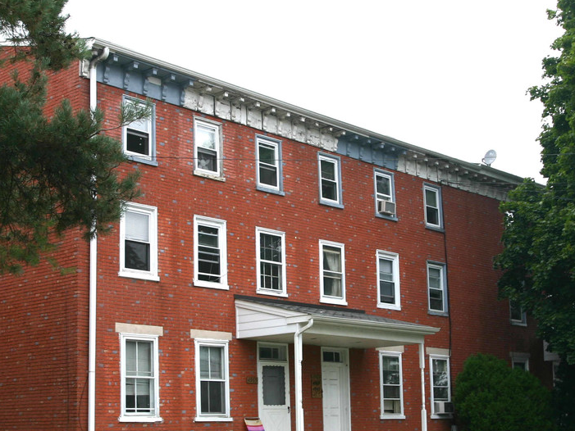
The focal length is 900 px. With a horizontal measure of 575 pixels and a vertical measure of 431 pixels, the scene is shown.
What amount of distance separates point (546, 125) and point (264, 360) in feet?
40.8

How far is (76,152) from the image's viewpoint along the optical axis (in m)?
11.9

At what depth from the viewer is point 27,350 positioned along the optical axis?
65.9 ft

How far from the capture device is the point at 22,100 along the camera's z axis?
11.5 m

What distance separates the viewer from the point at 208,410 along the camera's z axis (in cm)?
2109

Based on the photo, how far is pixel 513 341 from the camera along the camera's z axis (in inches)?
1220

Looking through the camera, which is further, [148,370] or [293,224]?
[293,224]

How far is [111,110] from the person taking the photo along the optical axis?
801 inches

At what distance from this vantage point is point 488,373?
2681cm

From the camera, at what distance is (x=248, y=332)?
2179 centimetres

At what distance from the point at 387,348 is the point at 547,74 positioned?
9.94m

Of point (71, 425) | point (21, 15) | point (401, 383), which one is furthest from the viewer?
point (401, 383)

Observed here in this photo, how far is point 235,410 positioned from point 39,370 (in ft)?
15.6

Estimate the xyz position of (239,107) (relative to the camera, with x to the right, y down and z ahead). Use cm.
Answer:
(-122, -277, 2325)

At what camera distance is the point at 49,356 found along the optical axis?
766 inches

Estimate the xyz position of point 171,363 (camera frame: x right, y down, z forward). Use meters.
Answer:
(-2.64, 3.37, 20.40)

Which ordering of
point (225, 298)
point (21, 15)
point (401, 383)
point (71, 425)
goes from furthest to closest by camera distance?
1. point (401, 383)
2. point (225, 298)
3. point (71, 425)
4. point (21, 15)

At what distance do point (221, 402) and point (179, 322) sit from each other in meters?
2.29

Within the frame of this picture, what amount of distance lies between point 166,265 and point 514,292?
12377 mm

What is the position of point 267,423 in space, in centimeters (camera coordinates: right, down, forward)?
(-49, 520, 2236)

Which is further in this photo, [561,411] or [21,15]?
[561,411]

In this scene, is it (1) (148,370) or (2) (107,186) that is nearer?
(2) (107,186)

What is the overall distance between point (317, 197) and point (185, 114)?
4902 millimetres
